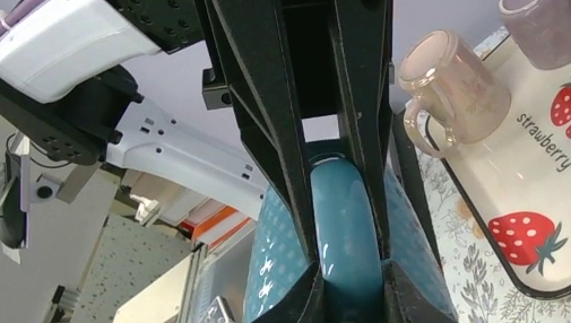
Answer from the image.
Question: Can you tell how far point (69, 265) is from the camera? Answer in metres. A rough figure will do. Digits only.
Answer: 2.39

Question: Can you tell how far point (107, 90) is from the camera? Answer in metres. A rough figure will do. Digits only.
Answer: 0.48

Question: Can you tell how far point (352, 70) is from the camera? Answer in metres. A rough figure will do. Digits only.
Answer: 0.15

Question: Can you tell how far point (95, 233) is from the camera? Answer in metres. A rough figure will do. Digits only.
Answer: 2.54

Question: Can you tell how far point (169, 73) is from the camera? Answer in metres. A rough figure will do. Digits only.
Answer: 0.80

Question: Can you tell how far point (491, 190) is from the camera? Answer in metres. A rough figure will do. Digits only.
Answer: 0.51

